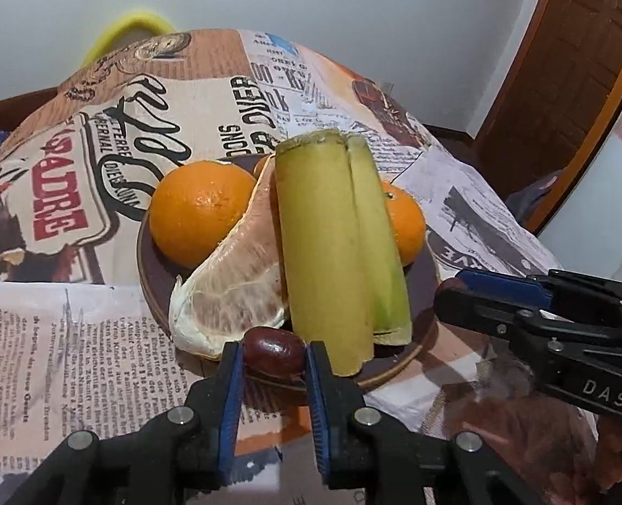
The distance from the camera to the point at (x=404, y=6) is one hundred twenty-eight centimetres.
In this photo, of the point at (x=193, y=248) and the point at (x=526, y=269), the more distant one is the point at (x=526, y=269).
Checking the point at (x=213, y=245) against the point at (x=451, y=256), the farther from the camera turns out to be the point at (x=451, y=256).
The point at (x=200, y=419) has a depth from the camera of seven centimetres.
